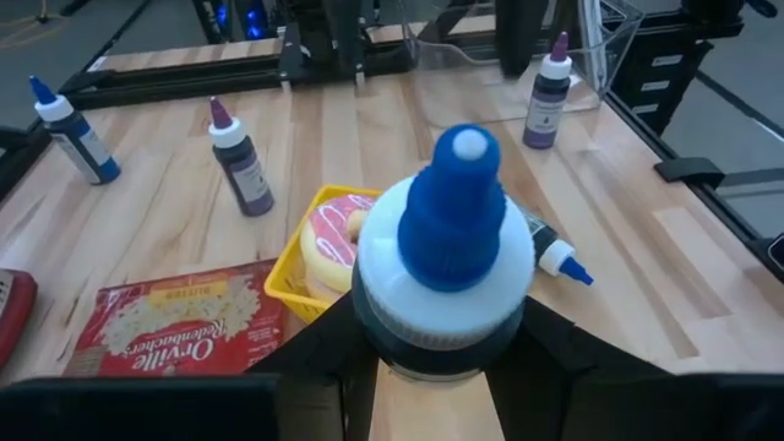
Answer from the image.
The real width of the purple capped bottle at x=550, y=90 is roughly 0.034 metres.
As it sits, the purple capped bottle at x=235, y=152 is 0.100 metres tall.
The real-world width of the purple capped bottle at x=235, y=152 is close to 0.032 metres.
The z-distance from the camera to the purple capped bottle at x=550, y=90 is 0.402 metres.
